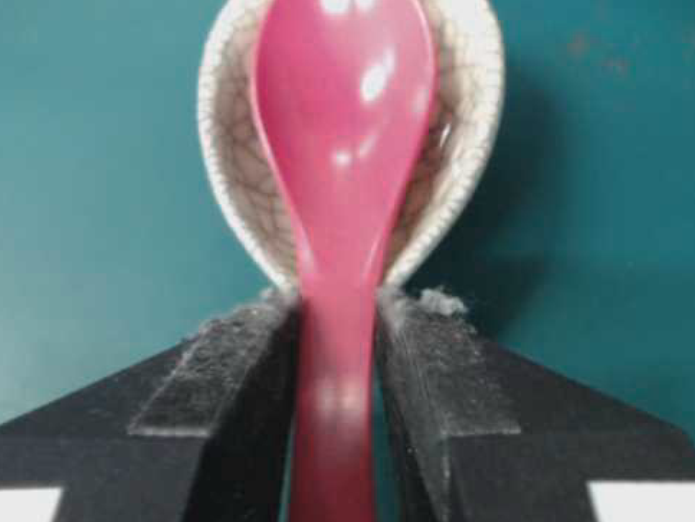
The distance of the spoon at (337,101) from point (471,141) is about 29 millimeters.
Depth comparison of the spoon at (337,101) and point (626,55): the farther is point (626,55).
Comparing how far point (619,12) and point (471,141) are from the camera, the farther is point (619,12).
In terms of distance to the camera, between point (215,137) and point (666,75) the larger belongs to point (666,75).
